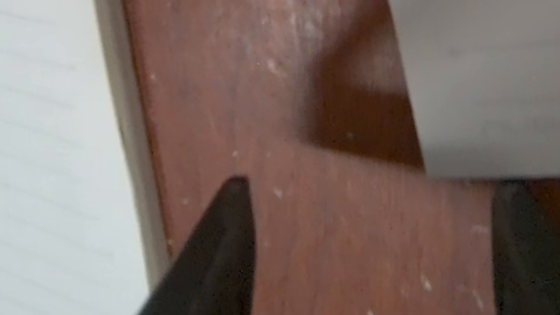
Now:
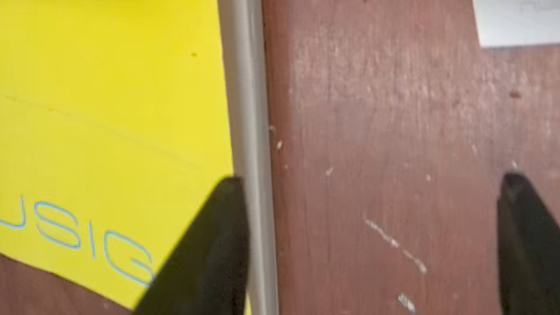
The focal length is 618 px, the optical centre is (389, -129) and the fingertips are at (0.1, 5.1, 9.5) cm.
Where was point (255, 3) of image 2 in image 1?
[129, 98]
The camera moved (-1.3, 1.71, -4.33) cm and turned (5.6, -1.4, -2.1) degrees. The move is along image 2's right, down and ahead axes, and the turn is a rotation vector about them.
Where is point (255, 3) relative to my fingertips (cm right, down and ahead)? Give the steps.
Match in image 1: (129, 98)
Lens distortion: small
With the camera's turn undone = (129, 98) rotated by (-5.6, 1.4, 2.1) degrees = (127, 157)
Shift in y = 157 - 3 = 154 px
Pixels from centre = 157 - (-129) = 286 px
Depth = (focal length · move down - pixels from centre · move ahead) / shift = (618 · 1.71 - 286 · (-4.33)) / 154 = (1056.78 - (-1238.38)) / 154 = 2295.16 / 154 = 14.9 cm
Right of the camera ≈ -3.2 cm
Down from the camera ≈ 3.0 cm
From the fingertips = (right, down, depth) - fingertips = (-3.2, 3.0, 14.9) - (0.1, 5.1, 9.5) = (-3.3, -2.1, 5.4) cm
Between the fingers? no
